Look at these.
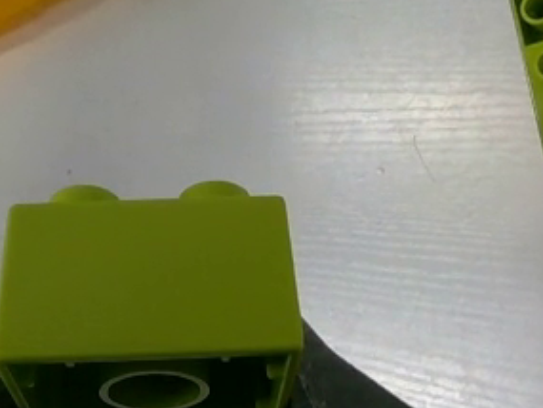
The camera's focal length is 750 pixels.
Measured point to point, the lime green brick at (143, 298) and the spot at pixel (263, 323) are 0.013 m apart.
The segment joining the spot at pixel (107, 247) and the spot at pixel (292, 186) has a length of 0.275 m.
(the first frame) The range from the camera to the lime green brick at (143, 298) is 0.078 m.
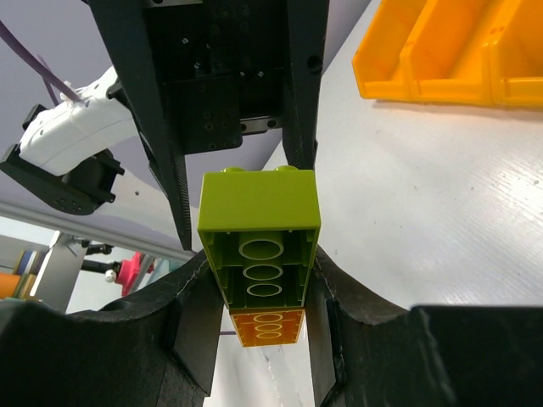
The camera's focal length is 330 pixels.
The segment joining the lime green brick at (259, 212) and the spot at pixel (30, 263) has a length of 3.330 m.
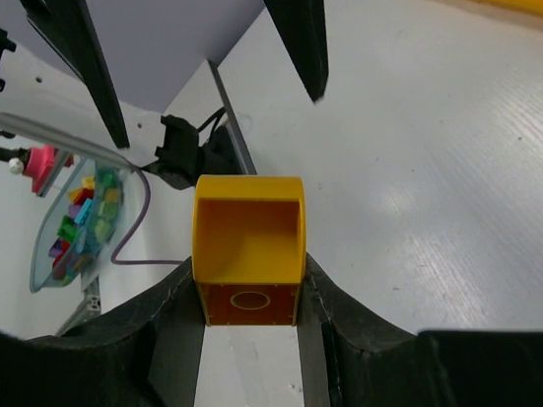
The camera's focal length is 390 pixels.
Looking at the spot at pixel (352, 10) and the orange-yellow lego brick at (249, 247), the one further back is the spot at pixel (352, 10).
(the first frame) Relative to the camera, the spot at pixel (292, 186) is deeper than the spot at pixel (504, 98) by 0.050 m.
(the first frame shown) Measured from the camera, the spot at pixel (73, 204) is 0.085 m away.
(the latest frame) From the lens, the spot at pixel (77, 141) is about 0.808 m away.
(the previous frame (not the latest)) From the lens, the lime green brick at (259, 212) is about 0.089 m away.
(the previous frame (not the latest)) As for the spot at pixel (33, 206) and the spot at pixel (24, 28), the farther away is the spot at pixel (33, 206).
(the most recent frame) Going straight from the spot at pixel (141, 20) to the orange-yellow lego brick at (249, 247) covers 0.705 m.
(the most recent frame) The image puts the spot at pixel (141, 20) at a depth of 0.696 m.
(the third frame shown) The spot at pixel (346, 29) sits 0.540 m from the camera.
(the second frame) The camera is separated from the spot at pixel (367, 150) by 0.564 m.
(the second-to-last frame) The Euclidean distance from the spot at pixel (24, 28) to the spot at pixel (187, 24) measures 0.665 m.
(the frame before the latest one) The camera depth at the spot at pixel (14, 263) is 2.735 m.
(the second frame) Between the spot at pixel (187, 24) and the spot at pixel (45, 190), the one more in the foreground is the spot at pixel (187, 24).
